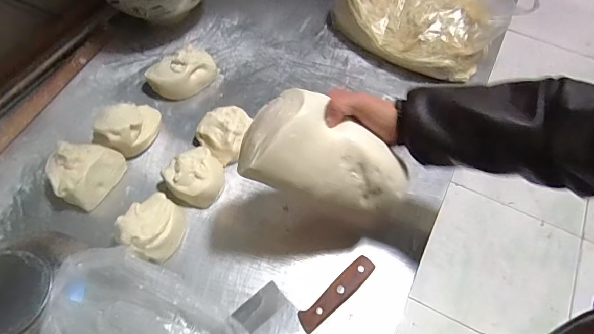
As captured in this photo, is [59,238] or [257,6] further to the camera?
[257,6]

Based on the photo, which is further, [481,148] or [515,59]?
[515,59]

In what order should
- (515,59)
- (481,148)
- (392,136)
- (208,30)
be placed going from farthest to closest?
(515,59) > (208,30) > (392,136) > (481,148)

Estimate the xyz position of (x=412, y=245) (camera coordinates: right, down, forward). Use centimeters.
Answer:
(18.0, 12.2, 62.4)

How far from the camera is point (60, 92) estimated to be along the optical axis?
69.5cm

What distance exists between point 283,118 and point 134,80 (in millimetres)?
424

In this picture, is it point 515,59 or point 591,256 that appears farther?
point 515,59

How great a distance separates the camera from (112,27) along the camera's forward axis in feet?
2.529

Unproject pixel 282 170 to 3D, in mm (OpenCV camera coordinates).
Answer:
(-15, 4, 435)

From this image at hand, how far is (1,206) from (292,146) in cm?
47.1

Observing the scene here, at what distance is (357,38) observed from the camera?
78.4 centimetres

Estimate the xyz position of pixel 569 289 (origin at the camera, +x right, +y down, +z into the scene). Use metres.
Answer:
(0.902, 0.405, 1.326)

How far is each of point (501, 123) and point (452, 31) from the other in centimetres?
37.4

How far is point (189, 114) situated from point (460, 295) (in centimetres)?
108.7

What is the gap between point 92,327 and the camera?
0.473 meters

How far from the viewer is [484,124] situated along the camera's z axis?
41.5 centimetres

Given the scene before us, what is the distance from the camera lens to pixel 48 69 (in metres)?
0.711

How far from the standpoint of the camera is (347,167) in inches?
17.74

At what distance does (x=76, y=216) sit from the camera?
59.4cm

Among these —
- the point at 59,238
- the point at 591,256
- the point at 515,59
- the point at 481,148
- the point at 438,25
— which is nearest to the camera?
the point at 481,148

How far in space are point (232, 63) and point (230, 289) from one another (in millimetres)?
423

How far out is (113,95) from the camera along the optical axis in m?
0.716

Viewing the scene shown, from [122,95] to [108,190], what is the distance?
201 mm
